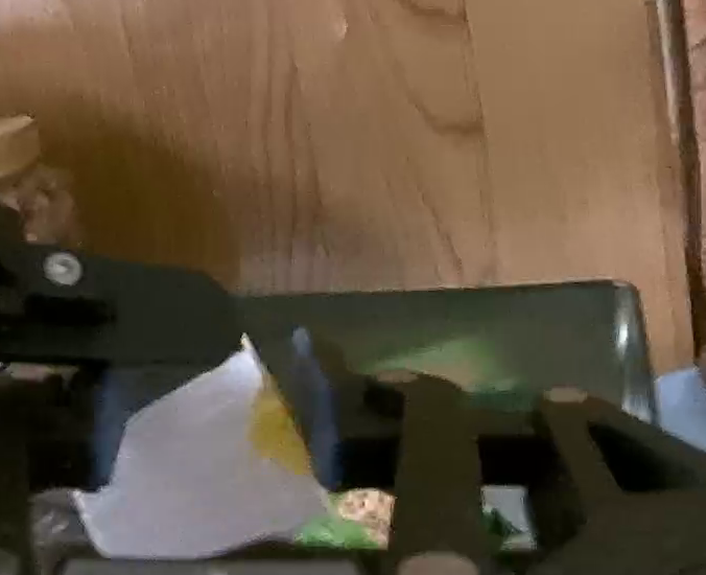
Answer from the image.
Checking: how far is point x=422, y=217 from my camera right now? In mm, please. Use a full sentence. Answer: Point x=422, y=217 lies at roughly 385 mm from the camera.
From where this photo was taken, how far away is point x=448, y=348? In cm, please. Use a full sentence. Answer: Point x=448, y=348 sits 24.3 cm from the camera.
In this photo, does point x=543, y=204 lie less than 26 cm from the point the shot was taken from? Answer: no
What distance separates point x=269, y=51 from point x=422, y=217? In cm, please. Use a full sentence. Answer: As the crow flies, point x=269, y=51 to point x=422, y=217 is 11.1 cm.
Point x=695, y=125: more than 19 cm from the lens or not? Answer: yes
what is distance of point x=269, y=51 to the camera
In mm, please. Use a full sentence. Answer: From where the picture was taken, point x=269, y=51 is about 361 mm away.
